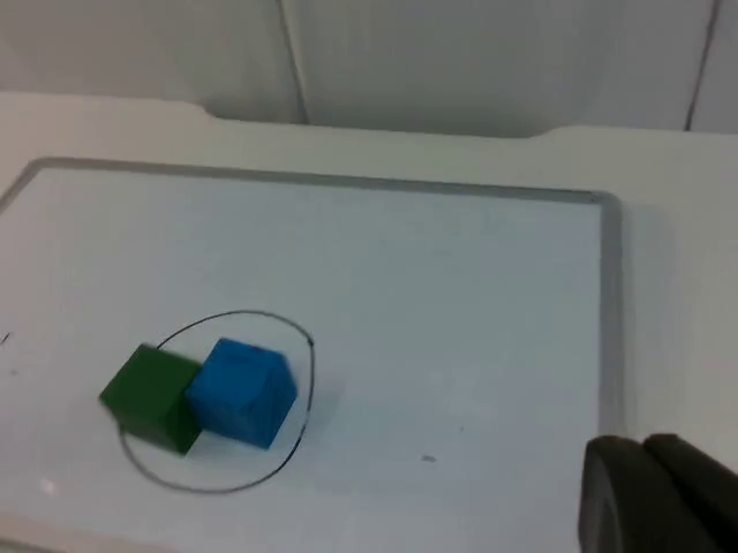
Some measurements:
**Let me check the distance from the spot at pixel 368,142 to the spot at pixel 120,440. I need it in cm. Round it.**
38 cm

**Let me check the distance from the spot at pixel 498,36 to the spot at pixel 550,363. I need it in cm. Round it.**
33 cm

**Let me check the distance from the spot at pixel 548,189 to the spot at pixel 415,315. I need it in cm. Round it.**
18 cm

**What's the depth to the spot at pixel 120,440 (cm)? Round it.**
49 cm

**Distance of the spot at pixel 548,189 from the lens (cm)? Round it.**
61 cm

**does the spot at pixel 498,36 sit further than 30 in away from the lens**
no

